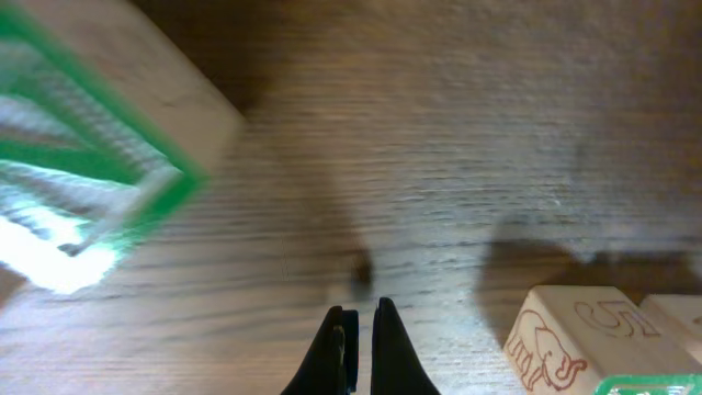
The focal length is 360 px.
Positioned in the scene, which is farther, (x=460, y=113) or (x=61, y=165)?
(x=460, y=113)

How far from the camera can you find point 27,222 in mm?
50

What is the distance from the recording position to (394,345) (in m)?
0.070

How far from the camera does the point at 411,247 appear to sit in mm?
97

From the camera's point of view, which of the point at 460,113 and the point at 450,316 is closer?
the point at 460,113

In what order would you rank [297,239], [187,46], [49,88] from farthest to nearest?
[297,239]
[187,46]
[49,88]

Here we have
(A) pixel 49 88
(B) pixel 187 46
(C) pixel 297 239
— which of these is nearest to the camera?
(A) pixel 49 88

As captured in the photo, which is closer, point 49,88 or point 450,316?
point 49,88

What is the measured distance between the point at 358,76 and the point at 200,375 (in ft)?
0.333

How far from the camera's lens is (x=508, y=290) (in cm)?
10.8

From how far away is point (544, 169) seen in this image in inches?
3.55

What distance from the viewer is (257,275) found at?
3.78 inches

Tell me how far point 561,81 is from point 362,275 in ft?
0.225

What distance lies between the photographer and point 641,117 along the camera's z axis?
86 mm

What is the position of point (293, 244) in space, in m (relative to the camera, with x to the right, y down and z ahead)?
(-0.015, 0.012, 0.093)

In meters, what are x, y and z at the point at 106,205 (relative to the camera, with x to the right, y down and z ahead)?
(-0.035, 0.001, 0.051)

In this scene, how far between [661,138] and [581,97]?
28mm

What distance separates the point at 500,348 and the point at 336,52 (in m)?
0.108

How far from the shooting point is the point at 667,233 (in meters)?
0.104

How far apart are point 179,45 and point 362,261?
6.6 cm

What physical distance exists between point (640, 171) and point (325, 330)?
9.1 cm

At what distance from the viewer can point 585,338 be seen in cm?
9.1

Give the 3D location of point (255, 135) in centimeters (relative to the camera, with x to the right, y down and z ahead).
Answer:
(-2.1, -1.4, 7.9)
